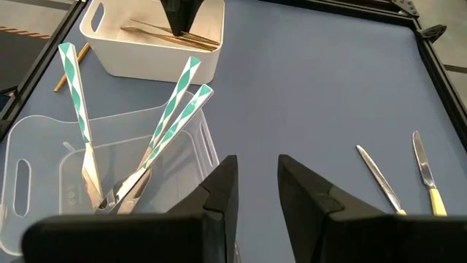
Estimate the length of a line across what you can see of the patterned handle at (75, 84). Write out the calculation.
True size ≈ 11.7 cm
Endpoints: (65, 43), (90, 142)
Size in pixels = √((90 - 65)² + (142 - 43)²) = 102 px
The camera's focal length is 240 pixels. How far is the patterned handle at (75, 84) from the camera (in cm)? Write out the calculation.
Distance from the camera = focal length · true size / size in pixels = 240 · 11.7 / 102 = 27.5 cm
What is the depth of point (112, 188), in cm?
29.6
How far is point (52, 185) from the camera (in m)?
0.288
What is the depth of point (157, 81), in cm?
39.3
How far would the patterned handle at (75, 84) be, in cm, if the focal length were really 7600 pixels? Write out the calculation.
Distance from the camera = focal length · true size / size in pixels = 7600 · 11.7 / 102 = 871.8 cm
